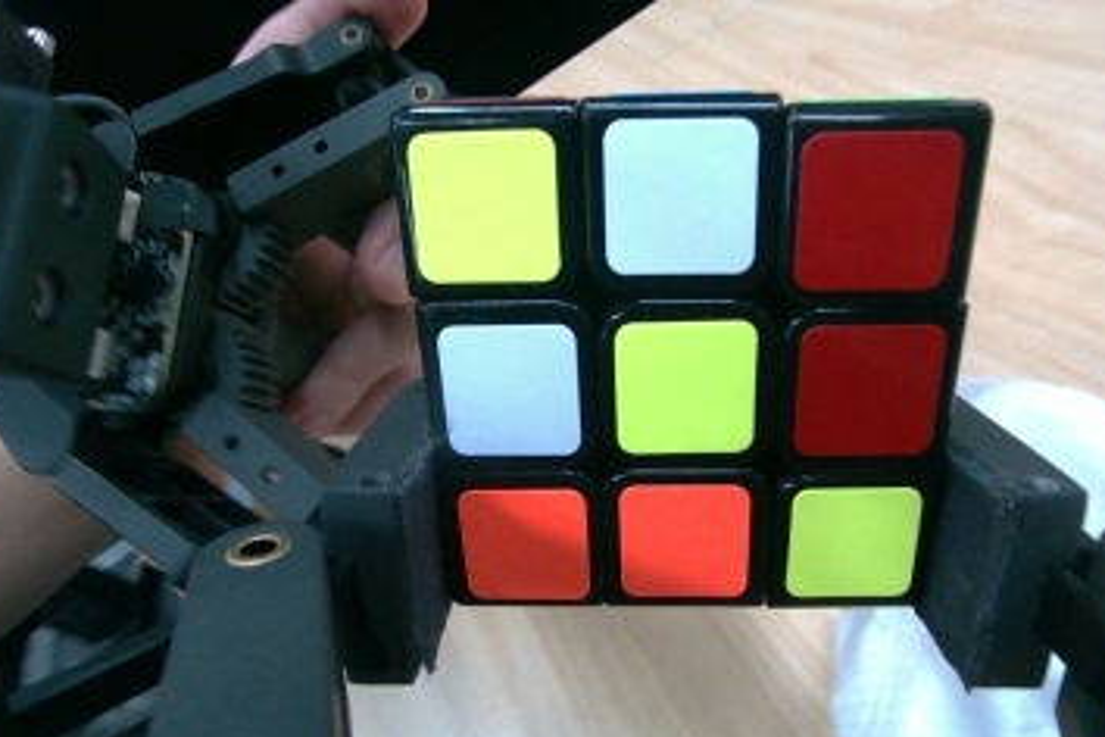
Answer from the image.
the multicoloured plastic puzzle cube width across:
5.8 centimetres
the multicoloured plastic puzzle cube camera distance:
7.0 centimetres
